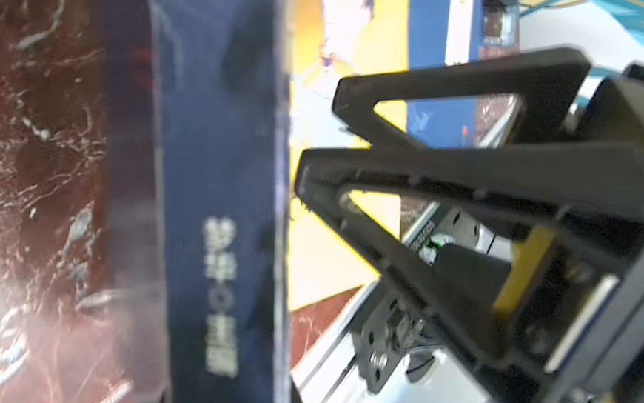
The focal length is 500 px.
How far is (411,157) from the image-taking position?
0.130 metres

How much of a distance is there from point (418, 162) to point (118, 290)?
153mm

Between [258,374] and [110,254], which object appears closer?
[258,374]

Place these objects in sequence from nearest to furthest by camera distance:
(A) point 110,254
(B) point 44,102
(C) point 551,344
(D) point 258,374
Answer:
(D) point 258,374
(C) point 551,344
(B) point 44,102
(A) point 110,254

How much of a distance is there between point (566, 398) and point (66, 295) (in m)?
0.171

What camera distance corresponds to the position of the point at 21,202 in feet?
0.567

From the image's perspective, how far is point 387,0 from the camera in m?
0.318

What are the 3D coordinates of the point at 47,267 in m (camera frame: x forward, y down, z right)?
(0.188, 0.025, -0.110)

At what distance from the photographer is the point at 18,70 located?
158mm

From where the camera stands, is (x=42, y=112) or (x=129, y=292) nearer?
(x=42, y=112)

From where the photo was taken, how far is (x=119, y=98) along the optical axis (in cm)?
19.5

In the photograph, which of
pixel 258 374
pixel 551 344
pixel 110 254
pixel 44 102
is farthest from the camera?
pixel 110 254

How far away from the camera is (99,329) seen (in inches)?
8.52

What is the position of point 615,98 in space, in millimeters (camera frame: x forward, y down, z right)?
(152, -28, 79)

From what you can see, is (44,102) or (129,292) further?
(129,292)

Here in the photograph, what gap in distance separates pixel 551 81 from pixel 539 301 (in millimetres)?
71

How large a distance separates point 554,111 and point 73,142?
172 millimetres

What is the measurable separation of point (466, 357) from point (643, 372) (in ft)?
0.117

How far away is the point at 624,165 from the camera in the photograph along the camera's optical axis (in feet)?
0.393

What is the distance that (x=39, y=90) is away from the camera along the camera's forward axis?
167 millimetres

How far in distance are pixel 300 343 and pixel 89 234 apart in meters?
0.180

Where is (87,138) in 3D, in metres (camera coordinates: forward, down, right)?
(0.188, -0.023, -0.095)

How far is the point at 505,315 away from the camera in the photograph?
0.467 feet
